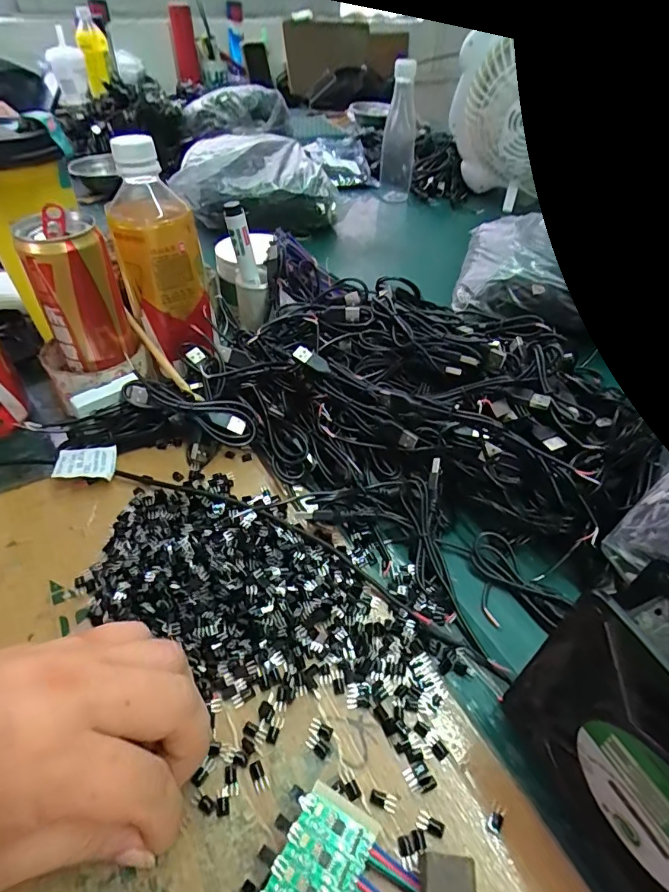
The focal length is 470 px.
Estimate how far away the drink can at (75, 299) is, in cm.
36.6
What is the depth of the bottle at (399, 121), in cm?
81.6
